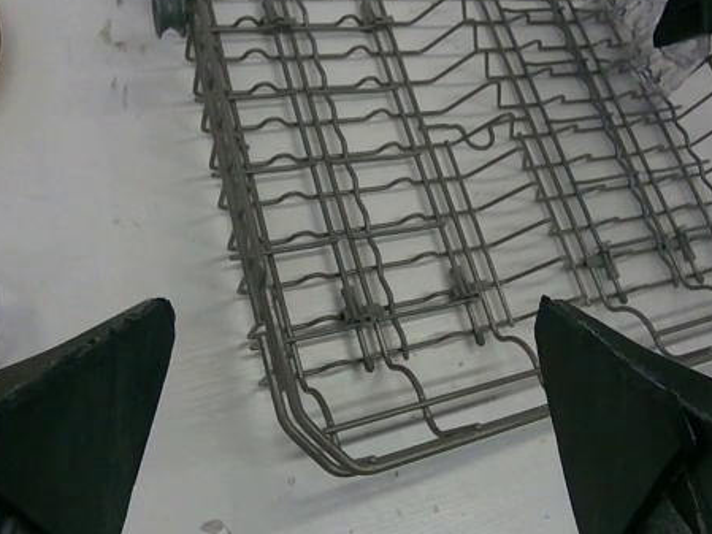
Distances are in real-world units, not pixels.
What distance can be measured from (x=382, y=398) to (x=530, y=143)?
0.248 meters

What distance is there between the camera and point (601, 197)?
0.503 metres

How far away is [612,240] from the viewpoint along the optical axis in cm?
49.1

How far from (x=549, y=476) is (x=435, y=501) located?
8.4cm

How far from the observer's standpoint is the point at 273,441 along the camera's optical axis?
0.371 m

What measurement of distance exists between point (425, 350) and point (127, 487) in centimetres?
30.1

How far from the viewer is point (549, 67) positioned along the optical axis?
530 mm

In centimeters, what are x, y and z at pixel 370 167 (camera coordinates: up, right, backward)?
(7.3, 1.1, -44.8)

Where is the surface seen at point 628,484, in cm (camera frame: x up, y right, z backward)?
(-3.4, 4.2, -9.5)

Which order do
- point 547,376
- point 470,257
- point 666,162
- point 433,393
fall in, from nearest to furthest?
point 547,376 → point 433,393 → point 470,257 → point 666,162

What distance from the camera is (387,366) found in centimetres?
40.2

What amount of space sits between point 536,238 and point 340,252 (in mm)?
159

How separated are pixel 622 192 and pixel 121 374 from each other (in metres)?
0.480

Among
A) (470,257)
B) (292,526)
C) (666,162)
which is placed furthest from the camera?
(666,162)

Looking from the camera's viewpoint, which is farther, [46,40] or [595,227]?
[595,227]

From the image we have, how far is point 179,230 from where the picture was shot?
0.395 metres

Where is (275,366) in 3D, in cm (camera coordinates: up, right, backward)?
(-5.0, -4.0, -31.5)

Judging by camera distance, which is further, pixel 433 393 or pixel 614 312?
pixel 614 312

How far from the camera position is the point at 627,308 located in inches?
18.44

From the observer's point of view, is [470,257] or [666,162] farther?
[666,162]

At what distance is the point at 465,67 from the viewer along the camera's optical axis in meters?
0.508

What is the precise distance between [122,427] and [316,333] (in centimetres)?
26.8

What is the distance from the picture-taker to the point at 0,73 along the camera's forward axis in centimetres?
39.5
